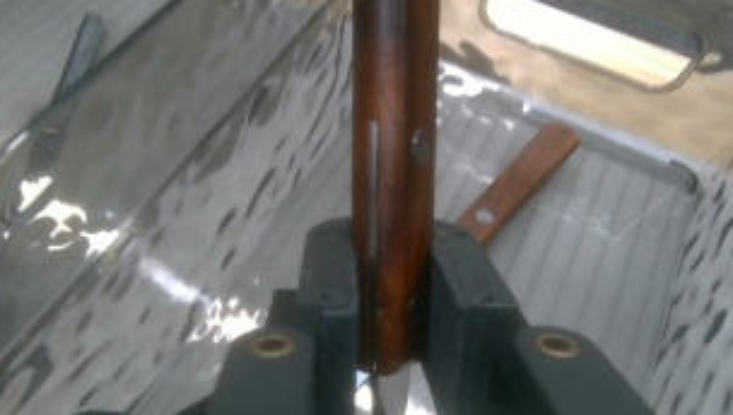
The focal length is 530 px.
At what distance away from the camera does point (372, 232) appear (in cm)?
8.8

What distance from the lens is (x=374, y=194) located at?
87mm

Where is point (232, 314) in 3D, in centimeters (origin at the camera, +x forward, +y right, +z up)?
(18.7, -4.9, -3.9)

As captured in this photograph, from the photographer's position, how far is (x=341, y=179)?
0.735 ft

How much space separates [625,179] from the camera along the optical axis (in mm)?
235

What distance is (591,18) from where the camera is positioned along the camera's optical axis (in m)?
0.21

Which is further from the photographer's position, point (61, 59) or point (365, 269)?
point (61, 59)

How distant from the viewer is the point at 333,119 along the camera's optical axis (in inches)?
8.68

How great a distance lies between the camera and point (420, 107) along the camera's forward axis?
85mm

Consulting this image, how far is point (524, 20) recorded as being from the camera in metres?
0.23

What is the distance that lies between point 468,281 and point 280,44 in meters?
0.18

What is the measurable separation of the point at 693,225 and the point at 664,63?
66 millimetres

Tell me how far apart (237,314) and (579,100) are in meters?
0.17

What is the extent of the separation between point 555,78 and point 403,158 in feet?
0.59

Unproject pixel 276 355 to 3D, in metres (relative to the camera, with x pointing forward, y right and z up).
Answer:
(0.066, -0.012, -0.019)

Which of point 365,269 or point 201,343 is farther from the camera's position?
point 201,343

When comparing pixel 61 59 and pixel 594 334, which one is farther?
pixel 61 59

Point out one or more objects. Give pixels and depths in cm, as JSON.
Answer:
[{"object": "brown handle", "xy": [396, 119], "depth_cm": 8.3}]
